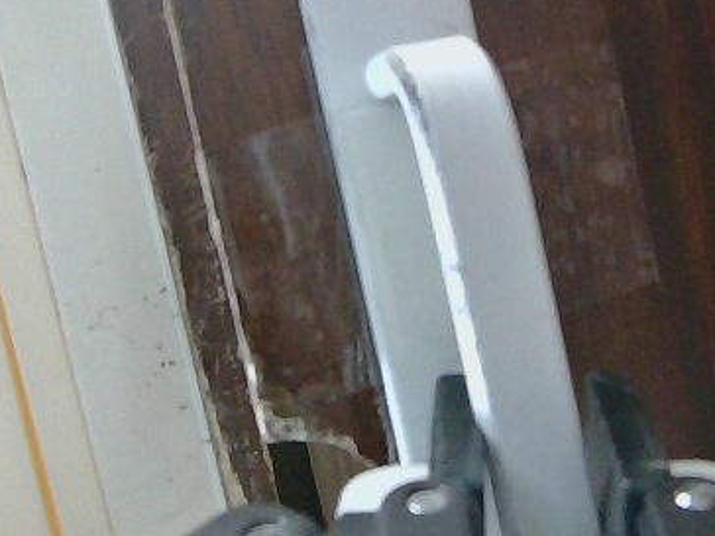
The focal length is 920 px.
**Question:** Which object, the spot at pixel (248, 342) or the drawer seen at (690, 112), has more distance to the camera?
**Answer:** The drawer seen at (690, 112).

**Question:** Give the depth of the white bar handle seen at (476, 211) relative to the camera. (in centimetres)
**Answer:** 13.3 cm.

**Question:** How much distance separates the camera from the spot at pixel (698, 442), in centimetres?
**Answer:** 25.6 cm.

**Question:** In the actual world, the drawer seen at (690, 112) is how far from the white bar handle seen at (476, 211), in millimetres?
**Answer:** 142 mm.

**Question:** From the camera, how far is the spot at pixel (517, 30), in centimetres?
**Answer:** 17.7 cm.

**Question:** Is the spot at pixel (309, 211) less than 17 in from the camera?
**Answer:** Yes.

